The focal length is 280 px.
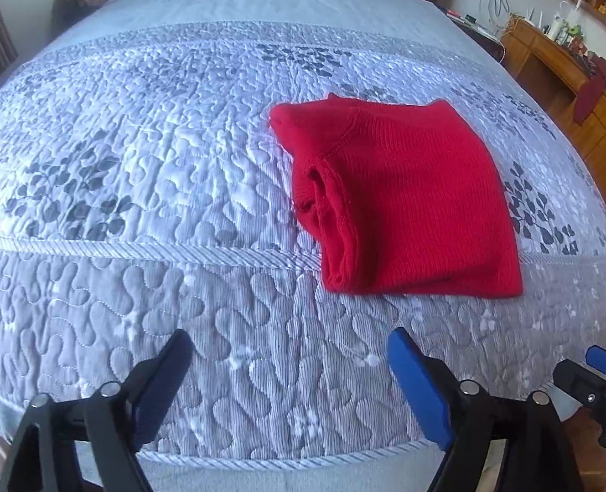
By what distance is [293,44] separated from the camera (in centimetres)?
46.5

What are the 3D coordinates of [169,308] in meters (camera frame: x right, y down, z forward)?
(-0.096, 0.045, 0.183)

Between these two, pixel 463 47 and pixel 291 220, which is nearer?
pixel 291 220

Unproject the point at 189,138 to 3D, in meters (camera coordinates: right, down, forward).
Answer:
(-0.126, -0.122, 0.279)

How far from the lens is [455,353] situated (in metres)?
0.197

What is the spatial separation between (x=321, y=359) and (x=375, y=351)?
0.040 metres

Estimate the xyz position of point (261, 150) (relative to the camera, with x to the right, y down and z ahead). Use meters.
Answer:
(-0.043, -0.102, 0.283)

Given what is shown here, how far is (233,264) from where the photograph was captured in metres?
0.211

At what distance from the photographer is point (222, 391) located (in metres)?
0.166

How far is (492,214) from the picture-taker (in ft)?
0.729

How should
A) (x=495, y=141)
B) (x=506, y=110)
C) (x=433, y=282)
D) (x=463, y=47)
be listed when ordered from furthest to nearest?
(x=463, y=47) → (x=506, y=110) → (x=495, y=141) → (x=433, y=282)

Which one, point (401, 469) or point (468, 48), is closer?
point (401, 469)

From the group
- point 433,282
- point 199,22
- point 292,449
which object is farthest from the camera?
point 199,22

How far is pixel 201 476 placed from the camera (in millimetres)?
141

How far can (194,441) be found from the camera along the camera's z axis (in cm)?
14.7

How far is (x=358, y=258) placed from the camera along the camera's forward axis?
0.185m

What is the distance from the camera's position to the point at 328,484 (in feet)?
0.495

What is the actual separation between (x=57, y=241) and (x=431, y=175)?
35.8cm

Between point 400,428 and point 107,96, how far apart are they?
1.817 ft

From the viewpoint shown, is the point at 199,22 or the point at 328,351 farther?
the point at 199,22

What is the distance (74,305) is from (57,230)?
0.281 feet

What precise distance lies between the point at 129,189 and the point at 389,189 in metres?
0.243

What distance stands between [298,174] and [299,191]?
15mm
